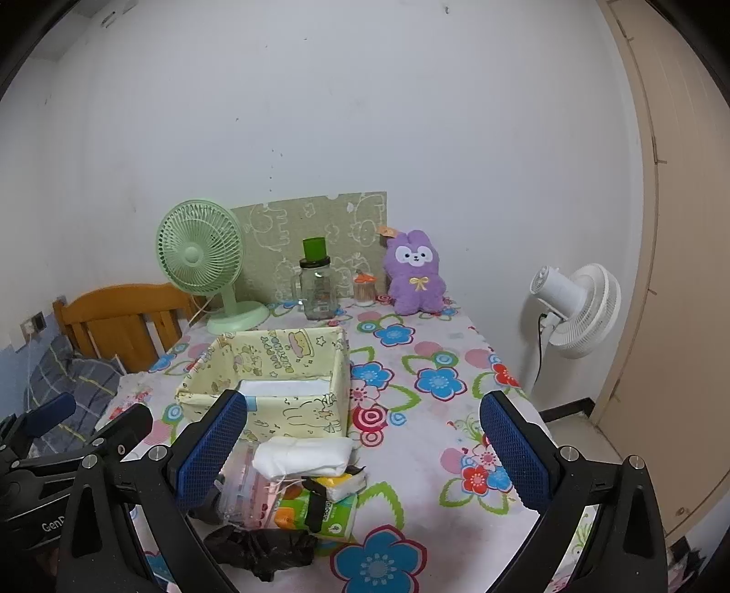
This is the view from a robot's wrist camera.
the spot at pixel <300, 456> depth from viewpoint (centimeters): 22.2
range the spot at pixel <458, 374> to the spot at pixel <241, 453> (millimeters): 339
